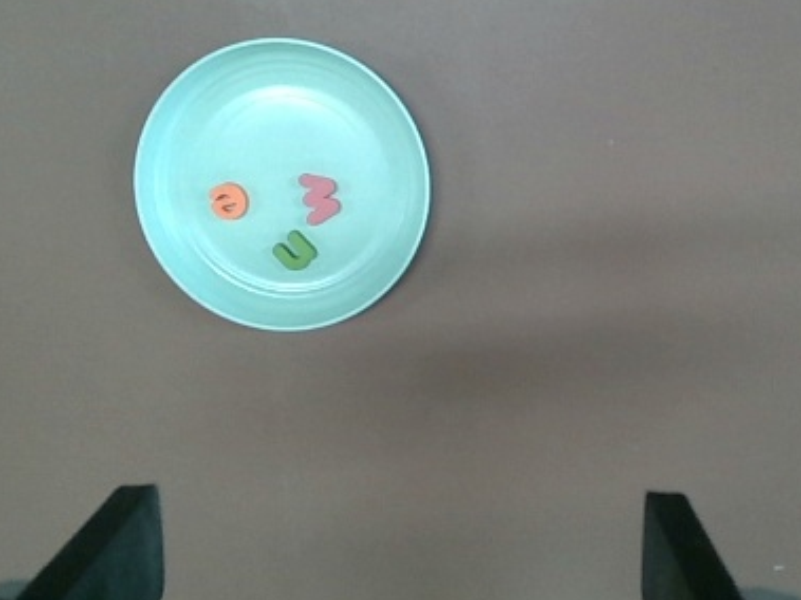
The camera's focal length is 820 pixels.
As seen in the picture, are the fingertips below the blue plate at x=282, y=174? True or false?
True
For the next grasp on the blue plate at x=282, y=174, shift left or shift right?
Left
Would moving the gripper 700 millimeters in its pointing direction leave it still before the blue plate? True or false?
False
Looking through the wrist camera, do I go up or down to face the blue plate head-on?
Up
